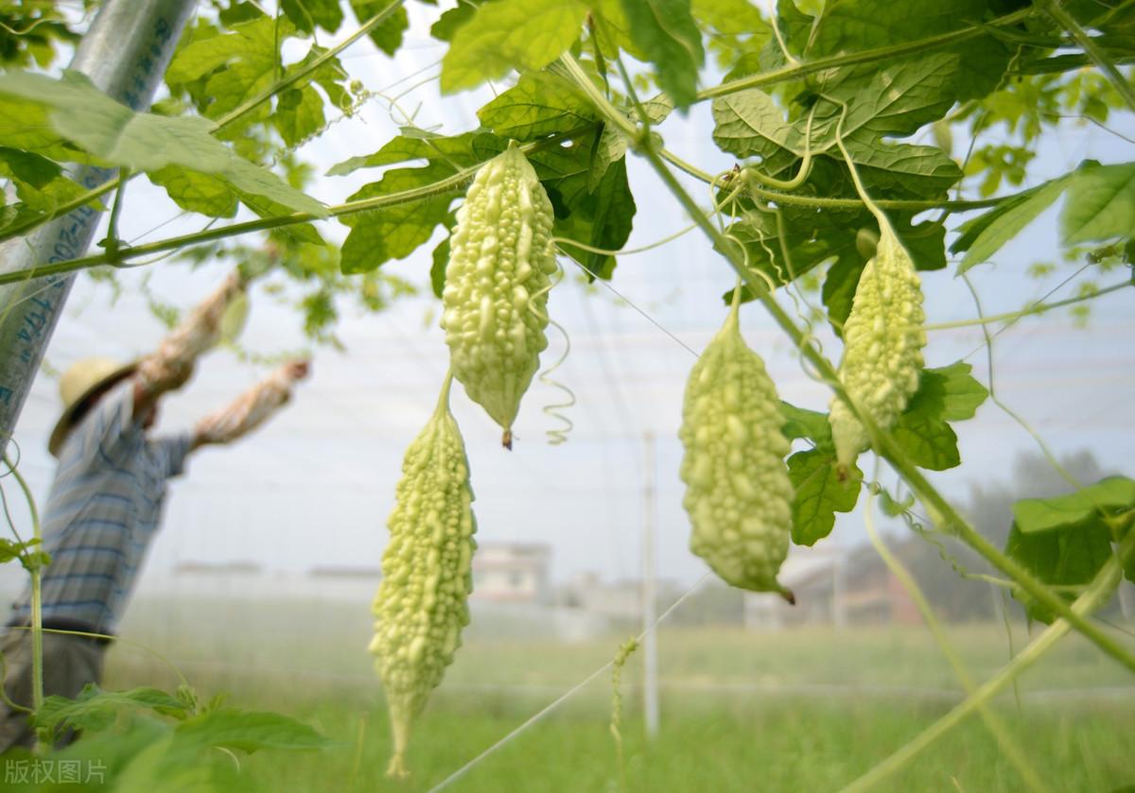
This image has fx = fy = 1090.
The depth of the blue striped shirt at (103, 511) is 2.50 meters.
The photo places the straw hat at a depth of 2.74 meters.
